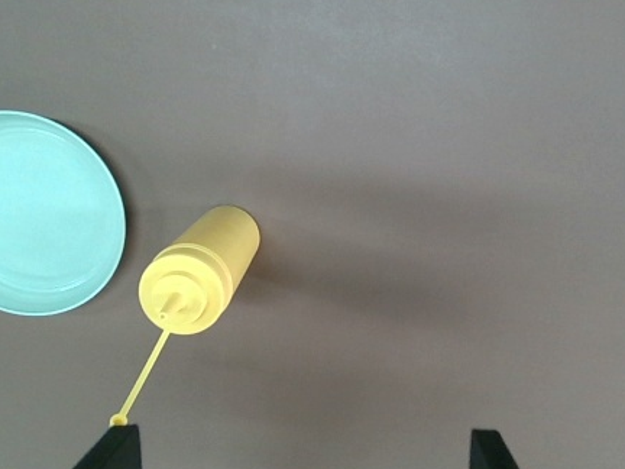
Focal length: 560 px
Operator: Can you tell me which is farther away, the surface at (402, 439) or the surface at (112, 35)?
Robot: Of the surface at (402, 439) and the surface at (112, 35), the one farther from the camera is the surface at (402, 439).
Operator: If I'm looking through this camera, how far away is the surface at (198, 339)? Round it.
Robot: The surface at (198, 339) has a depth from the camera of 0.60 metres.
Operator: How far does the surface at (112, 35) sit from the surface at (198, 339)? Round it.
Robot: In the real scene, the surface at (198, 339) and the surface at (112, 35) are separated by 0.31 metres, point to point.
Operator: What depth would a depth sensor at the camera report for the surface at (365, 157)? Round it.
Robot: The camera is separated from the surface at (365, 157) by 0.53 metres.
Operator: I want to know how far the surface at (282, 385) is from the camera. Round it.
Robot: In this image, the depth of the surface at (282, 385) is roughly 0.60 metres.
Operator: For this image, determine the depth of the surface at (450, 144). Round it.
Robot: The z-distance from the camera to the surface at (450, 144) is 0.53 metres.
